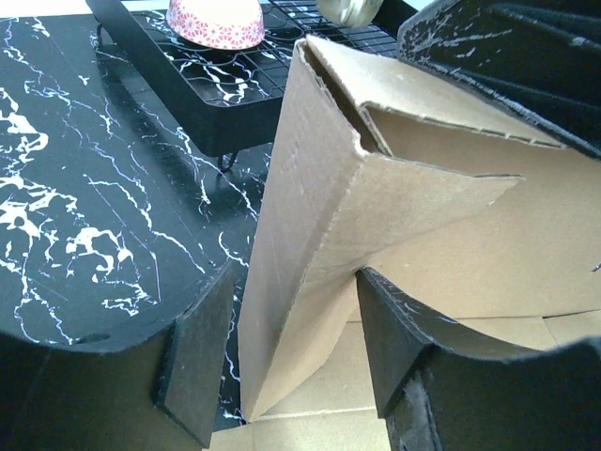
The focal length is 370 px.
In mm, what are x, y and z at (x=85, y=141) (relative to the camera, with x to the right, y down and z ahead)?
(-185, -75, 311)

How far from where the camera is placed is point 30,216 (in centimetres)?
25.4

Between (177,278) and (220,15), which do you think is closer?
(177,278)

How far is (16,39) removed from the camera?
14.61 inches

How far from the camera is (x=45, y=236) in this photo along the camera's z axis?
0.249m

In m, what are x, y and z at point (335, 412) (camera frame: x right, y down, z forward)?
(0.021, 0.112, 0.223)

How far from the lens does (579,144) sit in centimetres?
9.7

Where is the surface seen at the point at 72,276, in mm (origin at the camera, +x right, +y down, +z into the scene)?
(-149, 31, 236)

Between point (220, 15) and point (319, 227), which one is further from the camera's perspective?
point (220, 15)

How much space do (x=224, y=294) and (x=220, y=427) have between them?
0.394ft

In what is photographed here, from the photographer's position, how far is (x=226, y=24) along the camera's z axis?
1.309 ft

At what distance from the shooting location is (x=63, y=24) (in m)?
0.409

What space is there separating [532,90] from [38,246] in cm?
28.4

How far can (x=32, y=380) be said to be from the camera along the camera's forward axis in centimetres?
4.1

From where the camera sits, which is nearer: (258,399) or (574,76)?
(574,76)

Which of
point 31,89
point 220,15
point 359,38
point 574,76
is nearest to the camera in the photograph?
point 574,76

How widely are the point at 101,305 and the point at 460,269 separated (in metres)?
0.217

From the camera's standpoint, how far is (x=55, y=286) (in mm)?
229

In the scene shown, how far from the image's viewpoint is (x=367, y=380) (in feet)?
0.788

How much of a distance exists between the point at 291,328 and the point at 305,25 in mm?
553

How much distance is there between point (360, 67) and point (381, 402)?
0.314ft

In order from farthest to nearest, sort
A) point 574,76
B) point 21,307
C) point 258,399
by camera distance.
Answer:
point 21,307, point 258,399, point 574,76

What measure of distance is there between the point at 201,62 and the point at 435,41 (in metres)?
0.378
